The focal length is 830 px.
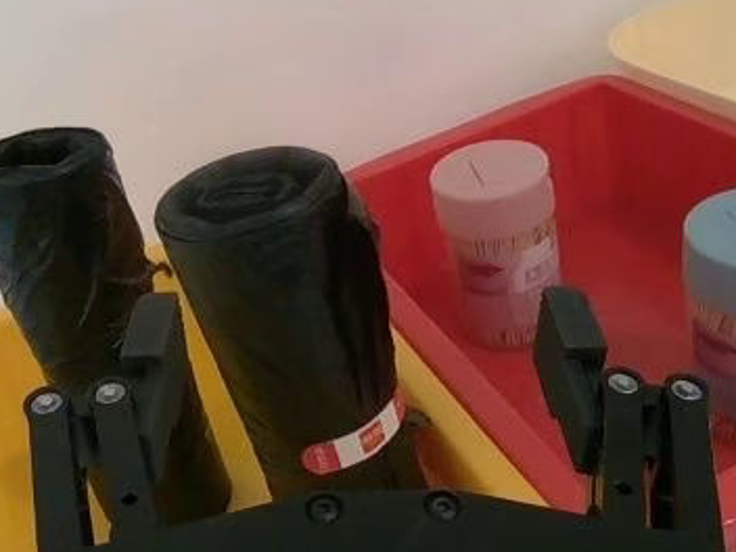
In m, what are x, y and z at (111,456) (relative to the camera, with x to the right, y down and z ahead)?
(-0.045, 0.032, 0.143)

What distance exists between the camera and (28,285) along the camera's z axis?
0.256 meters

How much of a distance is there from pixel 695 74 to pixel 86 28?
35.8 cm

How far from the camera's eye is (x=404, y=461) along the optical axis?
244mm

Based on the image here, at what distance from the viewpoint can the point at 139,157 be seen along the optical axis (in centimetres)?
42.4

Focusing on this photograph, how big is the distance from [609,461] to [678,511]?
0.013 meters

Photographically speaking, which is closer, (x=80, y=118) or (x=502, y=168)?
(x=502, y=168)

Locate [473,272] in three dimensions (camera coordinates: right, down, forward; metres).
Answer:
(0.045, -0.002, 0.356)

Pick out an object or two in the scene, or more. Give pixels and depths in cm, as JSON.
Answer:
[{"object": "plain black roll", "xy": [70, 268], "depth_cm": 25.4}, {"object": "garbage bag", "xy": [300, 287], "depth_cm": 19.6}]

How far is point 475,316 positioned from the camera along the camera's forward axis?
0.373 m

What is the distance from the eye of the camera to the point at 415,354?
0.926 ft

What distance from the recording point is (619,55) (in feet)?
1.457

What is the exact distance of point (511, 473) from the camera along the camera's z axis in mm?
230

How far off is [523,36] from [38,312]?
1.112ft

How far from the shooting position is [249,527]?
118 millimetres

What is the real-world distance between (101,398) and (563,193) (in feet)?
1.124

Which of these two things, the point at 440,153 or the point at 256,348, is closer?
the point at 256,348

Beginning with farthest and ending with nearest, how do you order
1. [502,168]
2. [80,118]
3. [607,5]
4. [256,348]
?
[607,5]
[80,118]
[502,168]
[256,348]
